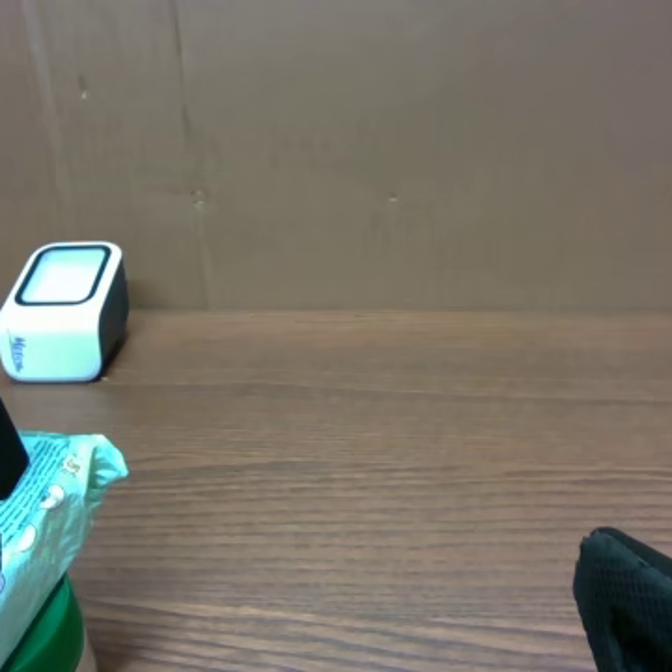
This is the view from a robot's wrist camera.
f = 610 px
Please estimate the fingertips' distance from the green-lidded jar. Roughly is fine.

15 cm in a straight line.

